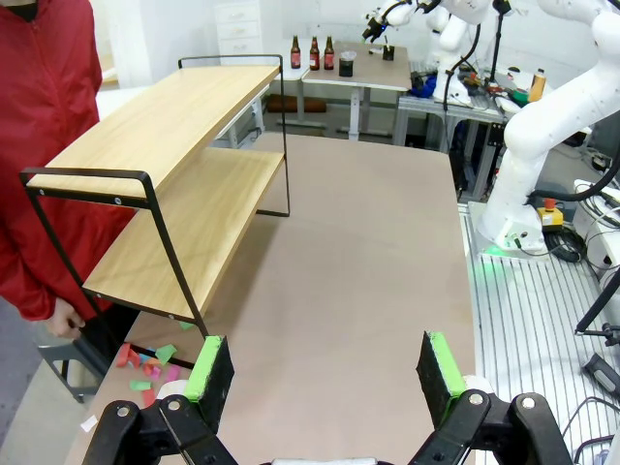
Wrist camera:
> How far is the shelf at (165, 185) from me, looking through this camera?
Approximately 29.5 centimetres.
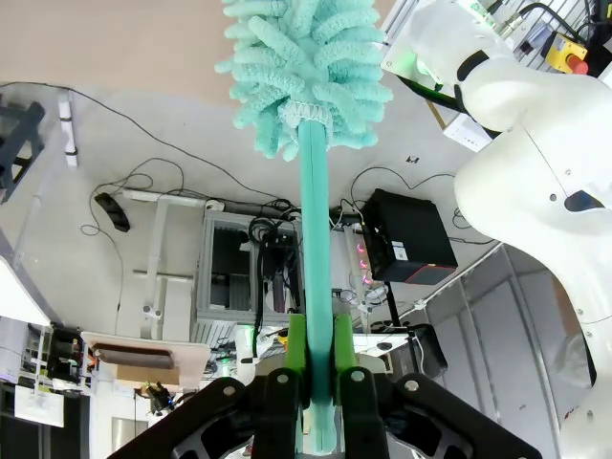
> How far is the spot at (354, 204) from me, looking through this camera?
Approximately 208.9 centimetres.
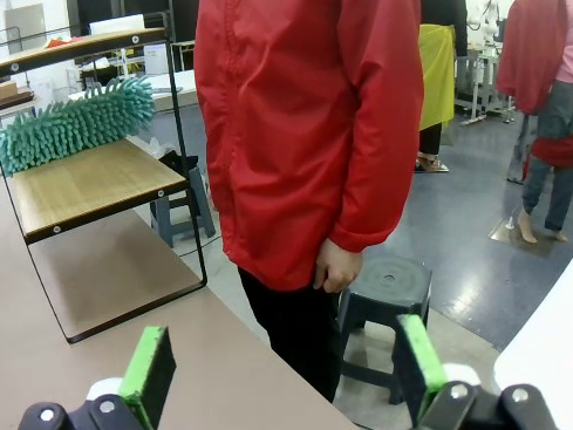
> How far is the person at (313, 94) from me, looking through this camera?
Approximately 56.4 centimetres.
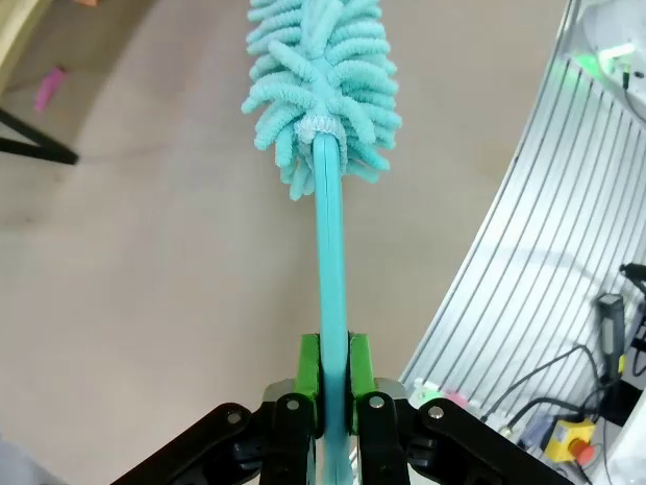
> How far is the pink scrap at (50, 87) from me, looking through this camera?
Approximately 31.3 centimetres.
